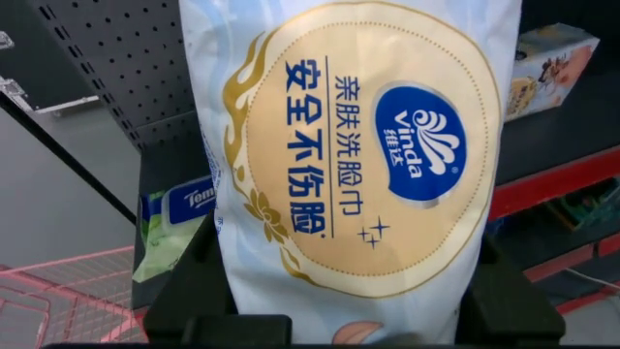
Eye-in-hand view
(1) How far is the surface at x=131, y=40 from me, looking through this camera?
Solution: ~0.424 m
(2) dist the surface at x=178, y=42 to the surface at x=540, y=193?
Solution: ~0.524 m
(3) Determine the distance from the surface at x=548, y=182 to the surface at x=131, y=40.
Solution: ~0.575 m
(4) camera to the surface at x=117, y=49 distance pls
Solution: ~0.427 m
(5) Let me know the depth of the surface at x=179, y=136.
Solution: ~0.542 m
